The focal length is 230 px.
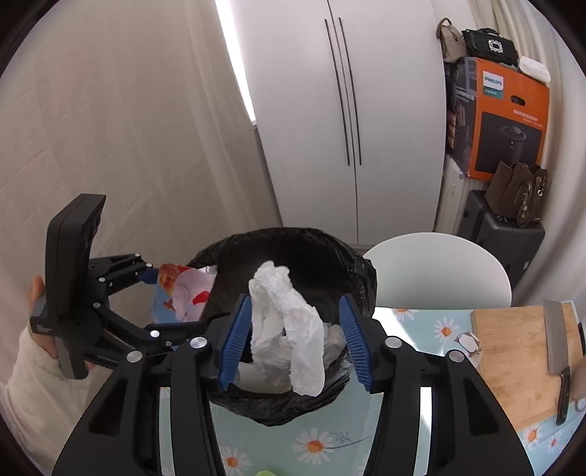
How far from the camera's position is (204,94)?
2.258 feet

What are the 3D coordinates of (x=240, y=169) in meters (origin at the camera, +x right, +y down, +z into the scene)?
(-0.247, -0.350, 1.007)

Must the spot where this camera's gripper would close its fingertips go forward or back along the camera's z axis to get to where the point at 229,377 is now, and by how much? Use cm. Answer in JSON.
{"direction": "back", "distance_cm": 5.6}

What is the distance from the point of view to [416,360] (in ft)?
0.208

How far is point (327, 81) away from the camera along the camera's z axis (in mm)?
848

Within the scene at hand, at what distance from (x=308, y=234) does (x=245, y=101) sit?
3.456ft

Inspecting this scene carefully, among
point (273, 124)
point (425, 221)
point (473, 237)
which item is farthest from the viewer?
point (425, 221)

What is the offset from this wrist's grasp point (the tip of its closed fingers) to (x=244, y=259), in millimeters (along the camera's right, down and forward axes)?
(-73, -13, 205)

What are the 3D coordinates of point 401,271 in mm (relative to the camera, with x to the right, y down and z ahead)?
(226, 58, 429)

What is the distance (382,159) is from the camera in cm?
104.6

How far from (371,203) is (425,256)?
0.894 meters

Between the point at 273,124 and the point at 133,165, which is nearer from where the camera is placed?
the point at 133,165

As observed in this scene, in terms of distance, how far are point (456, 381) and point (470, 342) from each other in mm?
330

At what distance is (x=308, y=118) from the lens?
1.008 metres

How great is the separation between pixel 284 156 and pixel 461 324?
1144 millimetres

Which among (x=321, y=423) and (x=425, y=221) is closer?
(x=321, y=423)

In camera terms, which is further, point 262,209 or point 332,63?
point 262,209

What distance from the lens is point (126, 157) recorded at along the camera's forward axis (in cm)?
45.7

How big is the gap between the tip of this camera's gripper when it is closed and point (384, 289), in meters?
0.368

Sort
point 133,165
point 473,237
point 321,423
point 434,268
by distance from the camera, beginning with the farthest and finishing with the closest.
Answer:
1. point 473,237
2. point 133,165
3. point 434,268
4. point 321,423

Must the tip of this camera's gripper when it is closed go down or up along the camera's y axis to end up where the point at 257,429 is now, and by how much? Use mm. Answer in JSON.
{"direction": "down", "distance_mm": 254}

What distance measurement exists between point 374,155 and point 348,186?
240 mm

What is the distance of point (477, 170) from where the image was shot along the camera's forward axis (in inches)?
26.53

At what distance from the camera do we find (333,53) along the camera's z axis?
741 mm

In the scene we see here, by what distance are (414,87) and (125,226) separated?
48.97 inches

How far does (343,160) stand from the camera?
43.96 inches

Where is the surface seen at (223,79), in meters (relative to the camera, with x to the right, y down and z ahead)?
(-0.314, -0.744, 0.788)
